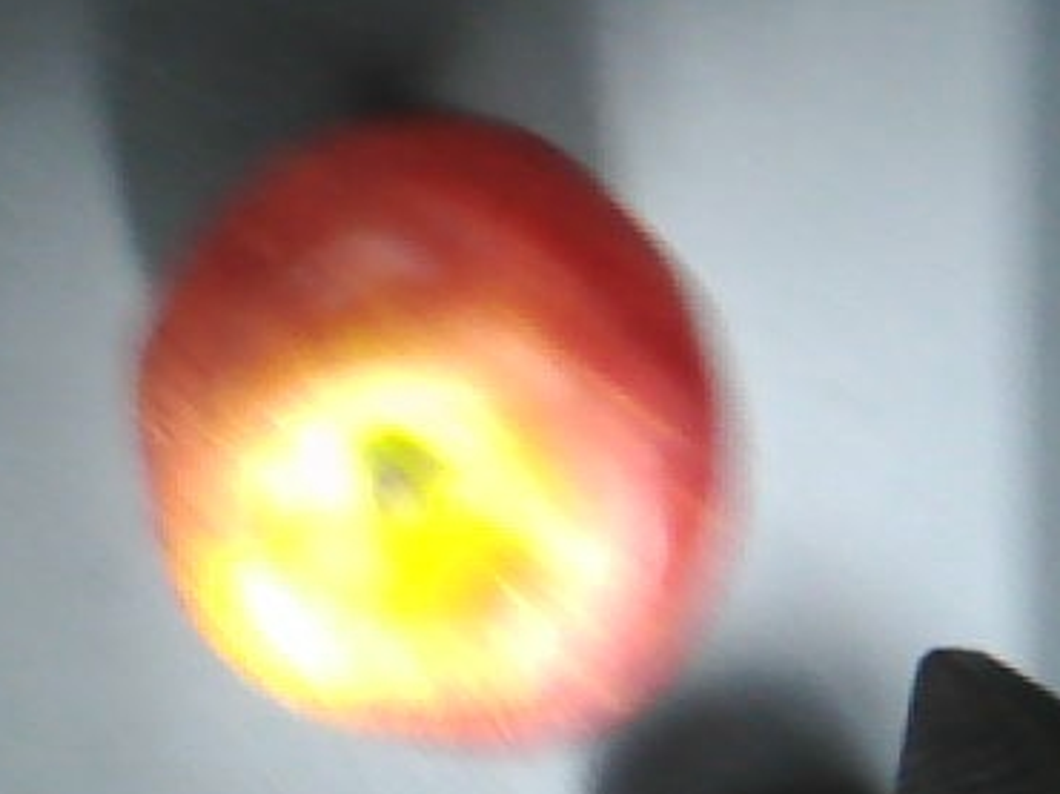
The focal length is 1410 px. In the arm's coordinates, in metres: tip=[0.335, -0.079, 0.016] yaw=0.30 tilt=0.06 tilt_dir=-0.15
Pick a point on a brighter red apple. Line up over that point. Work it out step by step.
Brighter red apple: pixel (431, 425)
Going straight down, the gripper lands at: (405, 566)
Gap right in the picture ≈ 0.002 m
Gap up in the picture ≈ 0.016 m
Picture right, in the arm's axes = (cos(yaw), sin(yaw)) = (cos(0.30), sin(0.30)) = (0.955, 0.296)
Picture up, in the arm's axes = (-sin(yaw), cos(yaw)) = (-0.296, 0.955)
Move = gap right × picture right + gap up × picture up = 0.002 × (0.955, 0.296) + 0.016 × (-0.296, 0.955) = (-0.003, 0.016) m
Target = tip + move = (0.335, -0.079) + (-0.003, 0.016) = (0.332, -0.063) m
Length of the move = √((-0.003)² + 0.016²) = 0.016 m
Lined up already (within 0.02 m)? 0.016 < 0.02, so yes
